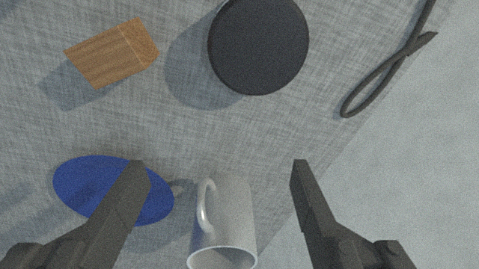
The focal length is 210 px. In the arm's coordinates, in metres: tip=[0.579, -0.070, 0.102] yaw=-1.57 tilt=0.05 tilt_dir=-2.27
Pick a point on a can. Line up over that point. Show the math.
Can: pixel (257, 45)
Where the gripper would land: (224, 74)
Offset right in the picture ≈ 0.030 m
Offset up in the picture ≈ 0.037 m
Picture right, in the arm's axes = (cos(yaw), sin(yaw)) = (cos(-1.57), sin(-1.57)) = (0.001, -1.000)
Picture up, in the arm's axes = (-sin(yaw), cos(yaw)) = (1.000, 0.001)
Move = offset right · picture right + offset up · picture up = 0.030 · (0.001, -1.000) + 0.037 · (1.000, 0.001) = (0.037, -0.030) m
Target = tip + move = (0.579, -0.070) + (0.037, -0.030) = (0.616, -0.100) m
Distance to move = √(0.037² + (-0.030)²) = 0.048 m
Lined up before the move (within 0.02 m)? 0.048 ≥ 0.02, so no
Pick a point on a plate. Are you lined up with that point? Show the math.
Plate: pixel (96, 180)
Where the gripper would land: (224, 74)
Offset right in the picture ≈ -0.189 m
Offset up in the picture ≈ -0.150 m
Picture right, in the arm's axes = (cos(yaw), sin(yaw)) = (cos(-1.57), sin(-1.57)) = (0.001, -1.000)
Picture up, in the arm's axes = (-sin(yaw), cos(yaw)) = (1.000, 0.001)
Move = offset right · picture right + offset up · picture up = -0.189 · (0.001, -1.000) + (-0.150) · (1.000, 0.001) = (-0.150, 0.189) m
Target = tip + move = (0.579, -0.070) + (-0.150, 0.189) = (0.429, 0.119) m
Distance to move = √((-0.150)² + 0.189²) = 0.241 m
Lined up (within 0.02 m)? 0.241 ≥ 0.02, so no
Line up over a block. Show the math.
Block: pixel (114, 54)
Where the gripper would land: (224, 74)
Offset right in the picture ≈ -0.082 m
Offset up in the picture ≈ 0.034 m
Picture right, in the arm's axes = (cos(yaw), sin(yaw)) = (cos(-1.57), sin(-1.57)) = (0.001, -1.000)
Picture up, in the arm's axes = (-sin(yaw), cos(yaw)) = (1.000, 0.001)
Move = offset right · picture right + offset up · picture up = -0.082 · (0.001, -1.000) + 0.034 · (1.000, 0.001) = (0.034, 0.082) m
Target = tip + move = (0.579, -0.070) + (0.034, 0.082) = (0.613, 0.012) m
Distance to move = √(0.034² + 0.082²) = 0.089 m
Lined up before the move (within 0.02 m)? 0.089 ≥ 0.02, so no
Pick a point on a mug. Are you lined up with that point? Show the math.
Mug: pixel (224, 225)
Where the gripper would land: (224, 74)
Offset right in the picture ≈ -0.004 m
Offset up in the picture ≈ -0.148 m
Picture right, in the arm's axes = (cos(yaw), sin(yaw)) = (cos(-1.57), sin(-1.57)) = (0.001, -1.000)
Picture up, in the arm's axes = (-sin(yaw), cos(yaw)) = (1.000, 0.001)
Move = offset right · picture right + offset up · picture up = -0.004 · (0.001, -1.000) + (-0.148) · (1.000, 0.001) = (-0.148, 0.004) m
Target = tip + move = (0.579, -0.070) + (-0.148, 0.004) = (0.431, -0.066) m
Distance to move = √((-0.148)² + 0.004²) = 0.148 m
Lined up (within 0.02 m)? 0.148 ≥ 0.02, so no
